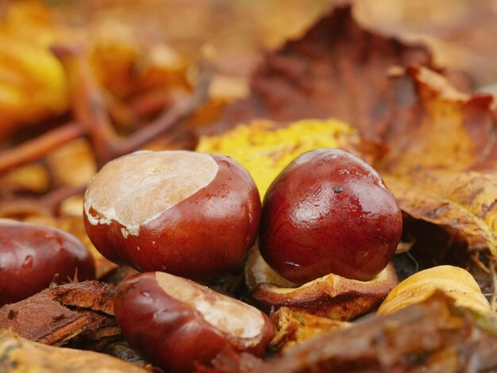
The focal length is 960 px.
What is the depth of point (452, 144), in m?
0.224
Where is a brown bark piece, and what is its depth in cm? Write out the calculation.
Location: (86, 296)
Opposite edges: (52, 291), (112, 299)
Size in pixels = √((112 − 52)² + (299 − 291)²) = 61 px
Real size ≈ 1.1 cm
Distance = focal length × real size ÷ size in pixels = 960 × 1.1 ÷ 61 = 17.3 cm
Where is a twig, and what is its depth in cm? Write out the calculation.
Location: (88, 101)
Opposite edges: (67, 46), (109, 159)
Size in pixels = √((109 − 67)² + (159 − 46)²) = 121 px
Real size ≈ 3.6 cm
Distance = focal length × real size ÷ size in pixels = 960 × 3.6 ÷ 121 = 28.6 cm
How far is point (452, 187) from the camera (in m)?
0.203
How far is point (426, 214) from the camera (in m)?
0.196
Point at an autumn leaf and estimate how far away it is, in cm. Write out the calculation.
Location: (329, 78)
Opposite edges: (225, 111), (429, 54)
Size in pixels = √((429 − 225)² + (111 − 54)²) = 212 px
Real size ≈ 5.9 cm
Distance = focal length × real size ÷ size in pixels = 960 × 5.9 ÷ 212 = 26.7 cm
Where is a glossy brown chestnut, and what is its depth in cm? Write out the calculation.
Location: (174, 213)
Opposite edges: (85, 206), (260, 217)
Size in pixels = √((260 − 85)² + (217 − 206)²) = 175 px
Real size ≈ 3.1 cm
Distance = focal length × real size ÷ size in pixels = 960 × 3.1 ÷ 175 = 17.0 cm
